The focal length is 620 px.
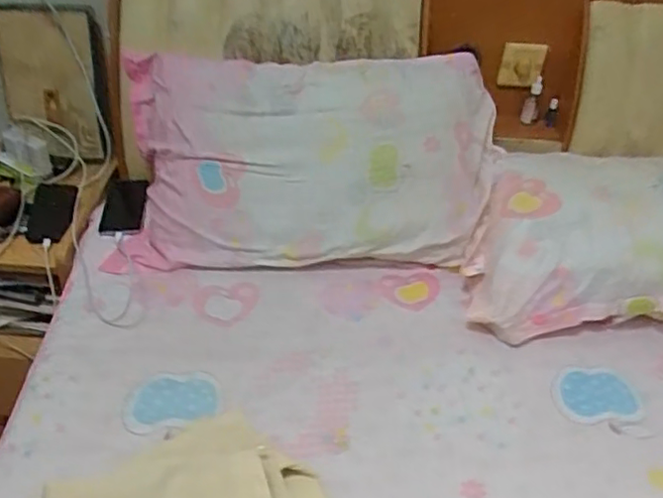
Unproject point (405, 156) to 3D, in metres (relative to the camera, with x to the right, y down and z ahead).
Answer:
(0.125, -0.156, 1.051)

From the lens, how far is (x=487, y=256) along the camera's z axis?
3.446ft

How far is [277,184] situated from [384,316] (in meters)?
0.289

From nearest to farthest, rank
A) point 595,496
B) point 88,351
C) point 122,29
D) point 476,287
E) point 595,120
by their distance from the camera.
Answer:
point 595,496 → point 88,351 → point 476,287 → point 122,29 → point 595,120

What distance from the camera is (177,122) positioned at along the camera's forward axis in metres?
1.114

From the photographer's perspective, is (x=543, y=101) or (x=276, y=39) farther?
(x=543, y=101)

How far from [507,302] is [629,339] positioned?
219mm

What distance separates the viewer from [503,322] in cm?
97.5

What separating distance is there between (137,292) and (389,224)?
43.4 cm

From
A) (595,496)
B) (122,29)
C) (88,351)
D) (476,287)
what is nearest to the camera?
(595,496)

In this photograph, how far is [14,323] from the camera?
1250mm

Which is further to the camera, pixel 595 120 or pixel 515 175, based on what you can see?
pixel 595 120

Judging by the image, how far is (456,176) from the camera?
105.6 centimetres

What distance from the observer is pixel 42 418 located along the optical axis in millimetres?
832

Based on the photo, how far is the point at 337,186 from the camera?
41.98 inches

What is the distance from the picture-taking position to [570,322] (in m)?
1.008

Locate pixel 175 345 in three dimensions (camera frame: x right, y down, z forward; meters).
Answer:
(-0.238, 0.148, 0.946)

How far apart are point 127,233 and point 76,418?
0.382 metres

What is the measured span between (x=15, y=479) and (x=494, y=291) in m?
0.727

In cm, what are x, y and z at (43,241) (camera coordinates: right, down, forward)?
(-53.9, -1.4, 115.1)

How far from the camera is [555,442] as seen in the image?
0.852 metres

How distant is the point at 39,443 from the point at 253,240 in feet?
1.479
